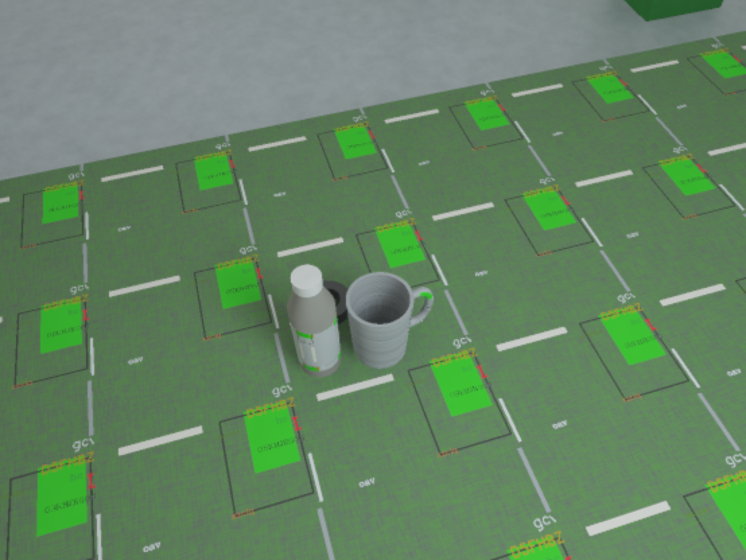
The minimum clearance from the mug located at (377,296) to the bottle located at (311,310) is 1.2cm.
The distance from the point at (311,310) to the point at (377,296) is 11.6cm.
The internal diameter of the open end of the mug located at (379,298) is 6.5cm.
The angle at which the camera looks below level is 52°.
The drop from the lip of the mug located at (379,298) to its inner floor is 9.4cm.
